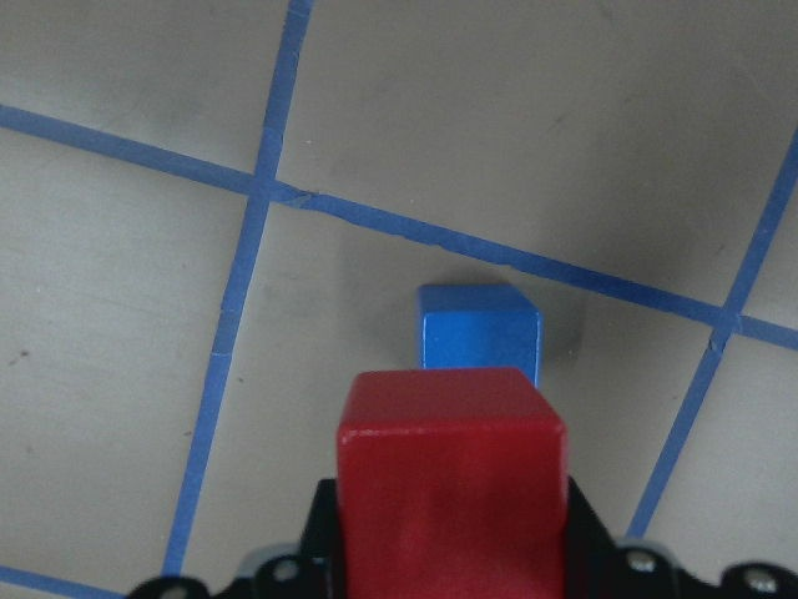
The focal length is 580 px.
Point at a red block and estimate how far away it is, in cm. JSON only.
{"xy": [453, 479], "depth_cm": 12.4}
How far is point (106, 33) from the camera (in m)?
0.250
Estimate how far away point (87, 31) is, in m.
0.250
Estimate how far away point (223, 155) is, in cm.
26.4
